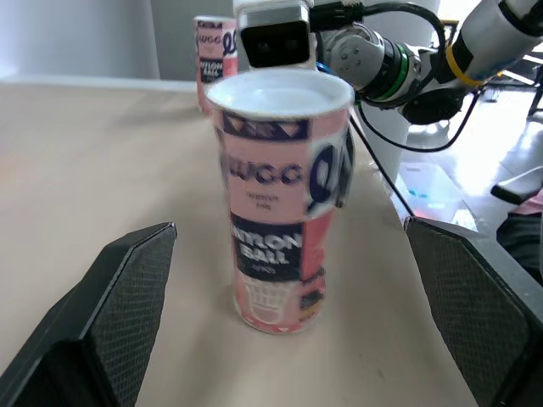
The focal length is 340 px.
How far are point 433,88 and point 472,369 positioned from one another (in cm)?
37.2

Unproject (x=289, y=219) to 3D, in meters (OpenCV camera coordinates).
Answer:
(0.009, 0.008, 0.169)

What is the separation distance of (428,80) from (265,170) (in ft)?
1.003

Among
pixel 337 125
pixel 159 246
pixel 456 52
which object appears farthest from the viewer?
pixel 456 52

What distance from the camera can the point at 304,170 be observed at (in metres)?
0.156

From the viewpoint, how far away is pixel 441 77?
0.363 metres

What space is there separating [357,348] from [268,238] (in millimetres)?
97

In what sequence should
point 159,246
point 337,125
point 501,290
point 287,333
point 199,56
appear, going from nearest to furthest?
1. point 501,290
2. point 159,246
3. point 337,125
4. point 287,333
5. point 199,56

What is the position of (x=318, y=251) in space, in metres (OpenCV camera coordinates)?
(0.026, 0.028, 0.191)

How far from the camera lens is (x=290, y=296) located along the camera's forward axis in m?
0.197

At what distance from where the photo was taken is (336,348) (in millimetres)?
208

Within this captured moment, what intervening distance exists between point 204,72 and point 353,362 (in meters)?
0.509

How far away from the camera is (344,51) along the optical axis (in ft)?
1.085

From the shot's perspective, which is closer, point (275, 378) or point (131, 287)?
point (131, 287)

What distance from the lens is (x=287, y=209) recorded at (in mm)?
166

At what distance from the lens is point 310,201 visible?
0.548 ft

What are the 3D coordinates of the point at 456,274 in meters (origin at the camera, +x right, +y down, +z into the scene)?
(0.042, 0.016, 0.076)

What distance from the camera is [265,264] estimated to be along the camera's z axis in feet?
0.609

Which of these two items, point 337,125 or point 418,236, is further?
point 337,125

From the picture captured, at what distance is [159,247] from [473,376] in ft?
0.261

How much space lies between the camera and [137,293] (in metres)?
0.074

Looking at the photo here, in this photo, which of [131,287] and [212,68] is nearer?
[131,287]
